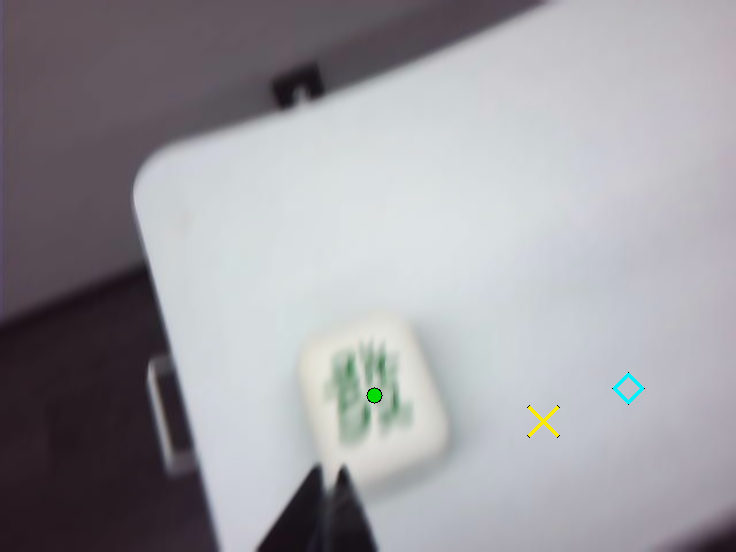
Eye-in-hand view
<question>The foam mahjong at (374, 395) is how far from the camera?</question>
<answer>33.1cm.</answer>
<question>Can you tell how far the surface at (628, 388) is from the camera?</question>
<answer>I'd estimate 37.6cm.</answer>
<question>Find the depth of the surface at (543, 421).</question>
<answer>About 37.3cm.</answer>
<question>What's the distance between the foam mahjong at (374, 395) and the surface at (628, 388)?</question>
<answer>About 18.7cm.</answer>
